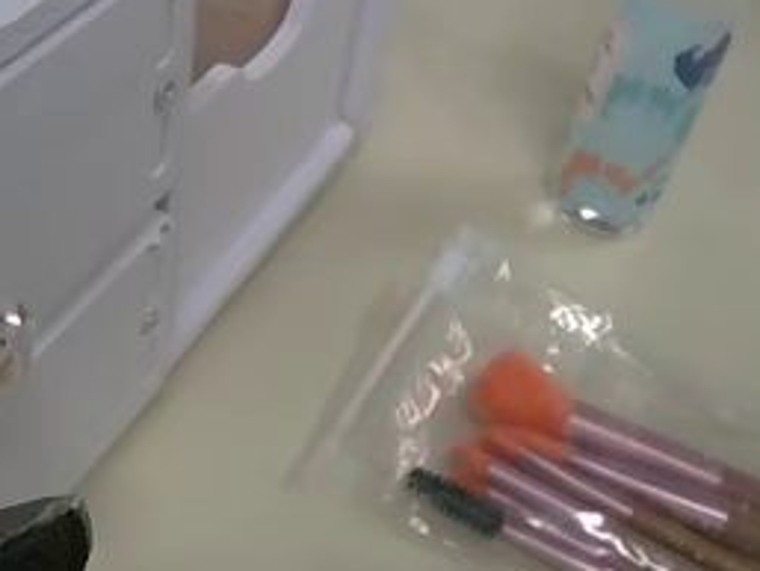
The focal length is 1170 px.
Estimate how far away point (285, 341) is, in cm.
29.0
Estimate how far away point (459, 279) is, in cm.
31.7
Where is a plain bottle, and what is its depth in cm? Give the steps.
Location: (678, 19)
Edges: (616, 20), (721, 61)
Apparent size = sqrt((721 - 616)^2 + (61 - 20)^2) = 113 px
True size: about 2.9 cm
Distance from the camera = focal length * true size / apparent size = 1170 * 2.9 / 113 = 30.0 cm
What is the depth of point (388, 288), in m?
0.31
